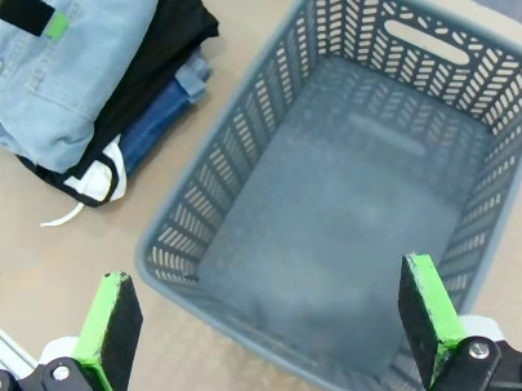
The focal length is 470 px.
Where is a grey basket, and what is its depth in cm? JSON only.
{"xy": [362, 150], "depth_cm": 46.1}
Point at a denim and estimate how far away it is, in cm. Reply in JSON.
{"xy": [188, 87], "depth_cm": 46.0}
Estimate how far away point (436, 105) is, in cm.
47.4
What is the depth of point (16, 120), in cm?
38.5
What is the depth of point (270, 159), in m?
0.46
